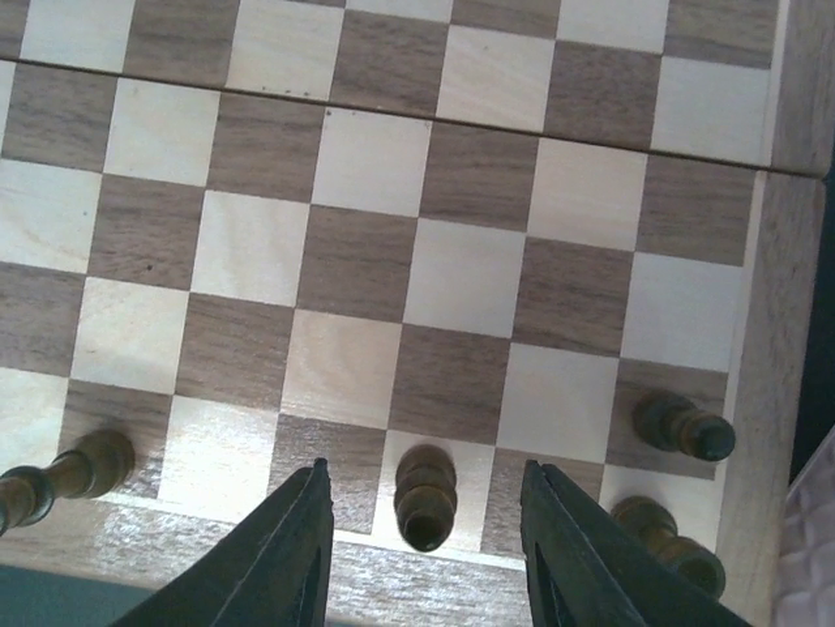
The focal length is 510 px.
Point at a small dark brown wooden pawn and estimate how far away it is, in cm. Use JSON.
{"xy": [639, 515], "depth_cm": 13.3}
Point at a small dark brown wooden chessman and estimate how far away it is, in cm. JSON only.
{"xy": [668, 421], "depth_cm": 12.6}
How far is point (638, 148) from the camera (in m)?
0.143
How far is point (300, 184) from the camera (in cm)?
14.4
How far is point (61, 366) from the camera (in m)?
0.144
